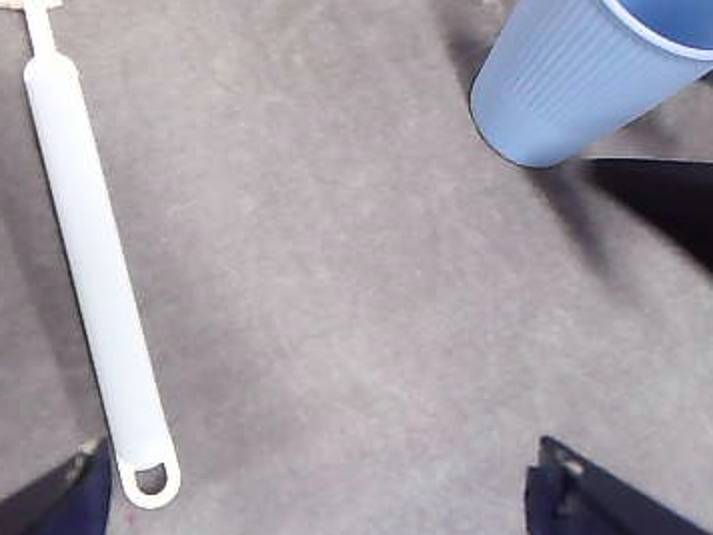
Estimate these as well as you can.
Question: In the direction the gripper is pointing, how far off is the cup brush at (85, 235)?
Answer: 19 centimetres more.

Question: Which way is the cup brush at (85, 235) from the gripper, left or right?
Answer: I'm going with left.

